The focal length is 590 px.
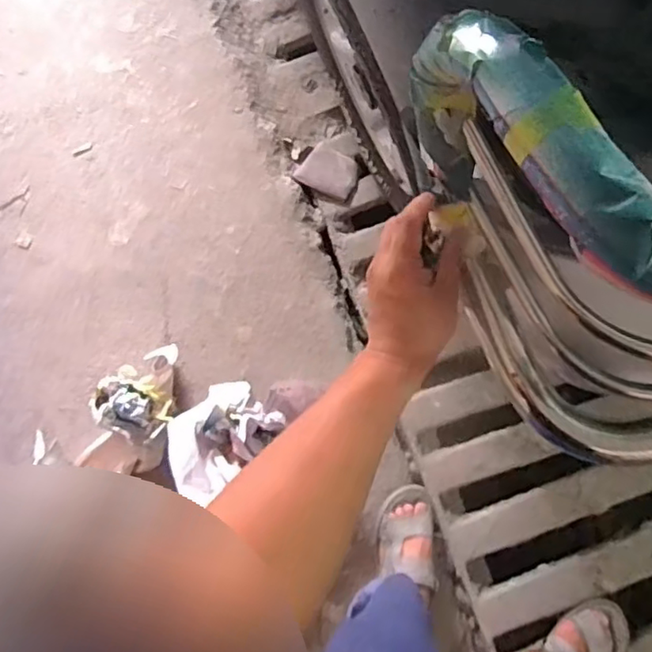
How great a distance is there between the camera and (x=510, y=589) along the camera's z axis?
1246 mm

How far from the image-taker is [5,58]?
1.46 metres

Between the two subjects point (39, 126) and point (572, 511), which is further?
point (39, 126)

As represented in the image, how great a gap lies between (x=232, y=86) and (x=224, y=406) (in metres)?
0.78

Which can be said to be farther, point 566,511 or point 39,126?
point 39,126

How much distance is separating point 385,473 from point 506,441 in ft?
0.83

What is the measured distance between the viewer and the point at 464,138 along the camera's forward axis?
374 millimetres

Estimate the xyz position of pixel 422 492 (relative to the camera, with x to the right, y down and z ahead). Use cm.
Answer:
(19.6, 31.0, 126.8)

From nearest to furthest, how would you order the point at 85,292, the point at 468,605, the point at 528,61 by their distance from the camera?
the point at 528,61 → the point at 468,605 → the point at 85,292

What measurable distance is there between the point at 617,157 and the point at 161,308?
3.895 feet

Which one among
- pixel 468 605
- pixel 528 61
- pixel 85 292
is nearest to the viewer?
pixel 528 61

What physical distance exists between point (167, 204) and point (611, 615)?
1193 mm

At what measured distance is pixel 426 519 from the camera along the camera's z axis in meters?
1.23

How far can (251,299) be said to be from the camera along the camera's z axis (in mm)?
1330

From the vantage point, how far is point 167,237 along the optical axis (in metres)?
1.35

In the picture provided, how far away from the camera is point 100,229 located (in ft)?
4.48

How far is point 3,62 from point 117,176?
479 mm

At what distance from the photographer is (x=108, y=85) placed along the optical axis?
1442 mm

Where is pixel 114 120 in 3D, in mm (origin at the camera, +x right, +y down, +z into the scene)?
(-522, -515, 1412)

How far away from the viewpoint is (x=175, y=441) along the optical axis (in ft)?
3.76

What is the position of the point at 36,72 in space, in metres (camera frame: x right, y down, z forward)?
(-0.743, -0.655, 1.444)

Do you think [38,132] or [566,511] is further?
[38,132]

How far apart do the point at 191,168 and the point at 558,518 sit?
3.537 ft
